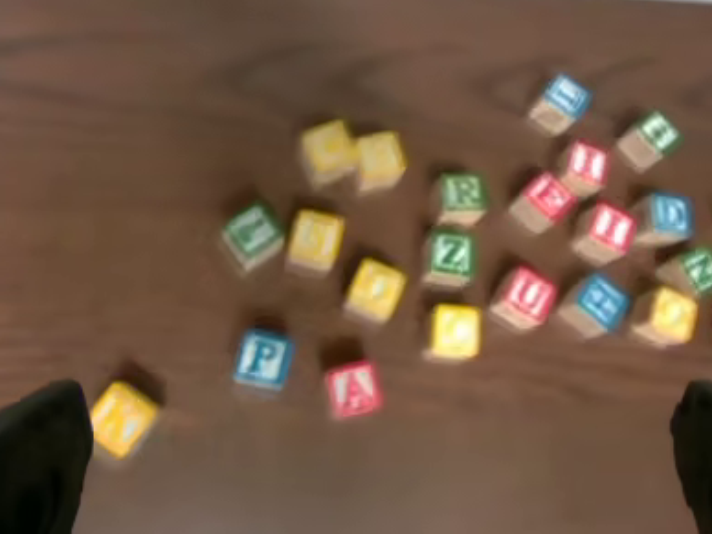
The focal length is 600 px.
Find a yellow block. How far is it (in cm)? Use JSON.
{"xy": [456, 316], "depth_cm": 38.9}
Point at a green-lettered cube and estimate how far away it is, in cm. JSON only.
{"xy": [252, 233], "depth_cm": 38.5}
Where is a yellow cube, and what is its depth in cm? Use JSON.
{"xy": [125, 413], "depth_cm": 33.8}
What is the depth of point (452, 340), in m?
0.385
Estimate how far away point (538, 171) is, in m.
0.472
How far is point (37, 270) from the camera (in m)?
0.384
